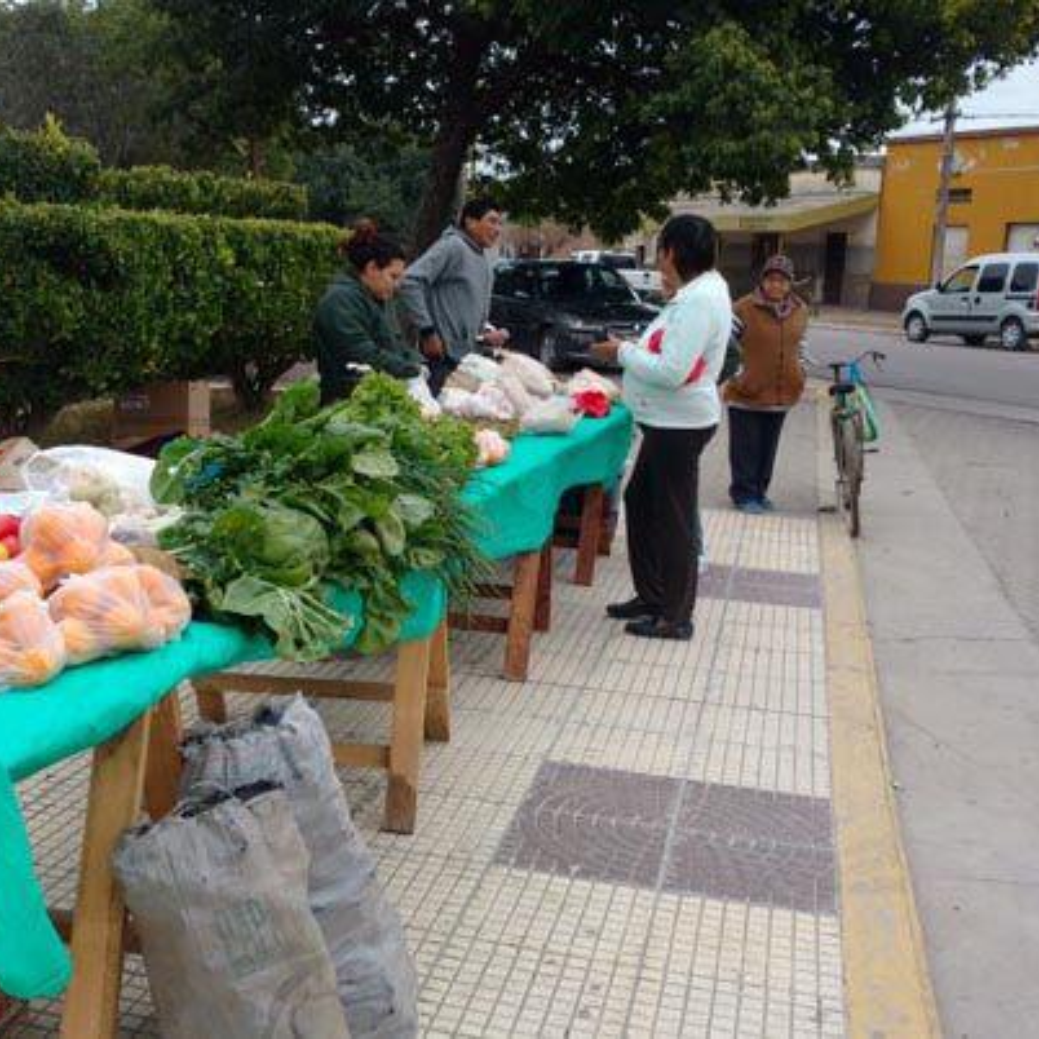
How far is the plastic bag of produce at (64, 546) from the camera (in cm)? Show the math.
Edge pixels: (19, 541), (112, 541)
True size: about 20.0 cm
Size in pixels = 112 - 19 = 93 px
Focal length: about 1380 px
Distance from the camera = focal length * true size / size in pixels = 1380 * 20.0 / 93 = 296.8 cm
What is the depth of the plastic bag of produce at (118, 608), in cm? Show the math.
Edge pixels: (57, 625), (185, 594)
True size: about 25.6 cm
Size in pixels = sqrt((185 - 57)^2 + (625 - 594)^2) = 132 px
Distance from the camera = focal length * true size / size in pixels = 1380 * 25.6 / 132 = 267.6 cm
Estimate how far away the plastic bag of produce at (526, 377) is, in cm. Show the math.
Edge pixels: (504, 350), (554, 394)
True size: about 33.6 cm
Size in pixels = sqrt((554 - 504)^2 + (394 - 350)^2) = 67 px
Distance from the camera = focal length * true size / size in pixels = 1380 * 33.6 / 67 = 692.1 cm
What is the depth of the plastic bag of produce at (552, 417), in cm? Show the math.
Edge pixels: (520, 419), (577, 415)
True size: about 26.1 cm
Size in pixels = sqrt((577 - 520)^2 + (419 - 415)^2) = 57 px
Distance from the camera = focal length * true size / size in pixels = 1380 * 26.1 / 57 = 631.9 cm
